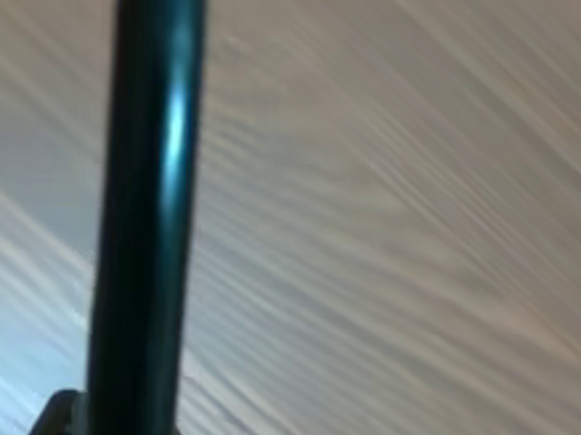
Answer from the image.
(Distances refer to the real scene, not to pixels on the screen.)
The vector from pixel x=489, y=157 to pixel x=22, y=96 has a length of 10 in.
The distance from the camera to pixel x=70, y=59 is 14 in.
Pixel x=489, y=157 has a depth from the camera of 18 in.
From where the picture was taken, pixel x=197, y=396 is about 14 in away.
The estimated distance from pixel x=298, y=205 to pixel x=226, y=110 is 2 in.
